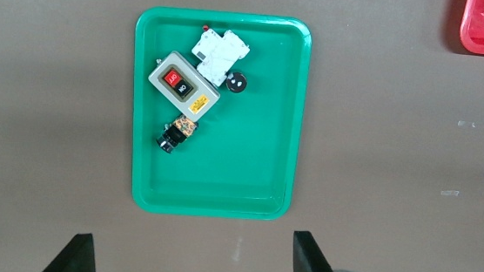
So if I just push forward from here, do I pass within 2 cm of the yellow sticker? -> no
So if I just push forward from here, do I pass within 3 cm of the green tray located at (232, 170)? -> no
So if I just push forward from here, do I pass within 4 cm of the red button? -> no
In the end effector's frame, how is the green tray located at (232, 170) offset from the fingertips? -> 3.7 cm right, then 7.5 cm down, then 40.8 cm forward
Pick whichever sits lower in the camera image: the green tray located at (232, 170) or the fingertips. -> the fingertips
